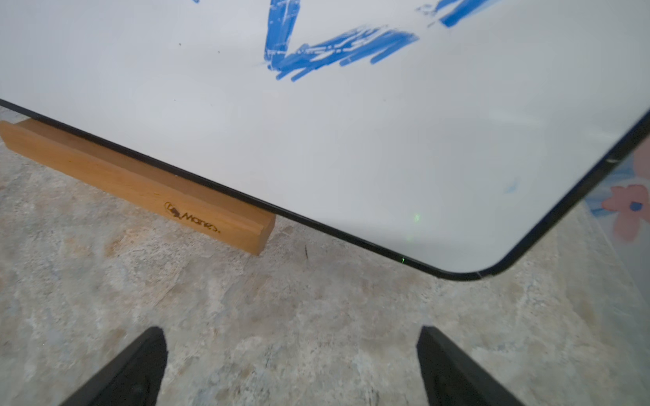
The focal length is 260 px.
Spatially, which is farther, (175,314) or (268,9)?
(175,314)

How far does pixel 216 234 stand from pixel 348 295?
0.331ft

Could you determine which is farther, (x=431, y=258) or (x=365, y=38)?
(x=431, y=258)

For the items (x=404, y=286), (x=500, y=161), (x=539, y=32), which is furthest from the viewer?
(x=404, y=286)

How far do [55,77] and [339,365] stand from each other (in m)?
0.241

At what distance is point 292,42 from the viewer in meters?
0.103

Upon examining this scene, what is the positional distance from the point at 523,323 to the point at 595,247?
9.2cm

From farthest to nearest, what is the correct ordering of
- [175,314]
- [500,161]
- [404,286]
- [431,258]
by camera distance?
[404,286]
[175,314]
[431,258]
[500,161]

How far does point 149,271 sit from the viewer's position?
182 mm

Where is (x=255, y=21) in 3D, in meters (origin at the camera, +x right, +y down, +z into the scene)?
(-0.028, -0.069, 0.101)

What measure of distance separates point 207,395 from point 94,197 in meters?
0.168

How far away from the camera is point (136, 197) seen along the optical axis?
0.489 ft

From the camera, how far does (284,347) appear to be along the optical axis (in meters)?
0.175

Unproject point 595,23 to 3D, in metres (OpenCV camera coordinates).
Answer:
(0.079, -0.050, 0.086)

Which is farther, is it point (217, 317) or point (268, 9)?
point (217, 317)

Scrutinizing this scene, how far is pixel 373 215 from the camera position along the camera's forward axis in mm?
141

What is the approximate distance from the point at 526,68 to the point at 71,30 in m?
0.204

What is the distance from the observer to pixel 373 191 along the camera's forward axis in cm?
13.3

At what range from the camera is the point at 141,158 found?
0.157 m

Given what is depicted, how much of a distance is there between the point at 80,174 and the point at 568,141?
0.808 ft

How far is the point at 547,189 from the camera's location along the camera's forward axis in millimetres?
117

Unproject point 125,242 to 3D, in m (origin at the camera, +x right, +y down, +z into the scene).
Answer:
(-0.152, 0.028, 0.187)

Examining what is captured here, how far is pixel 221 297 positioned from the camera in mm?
182
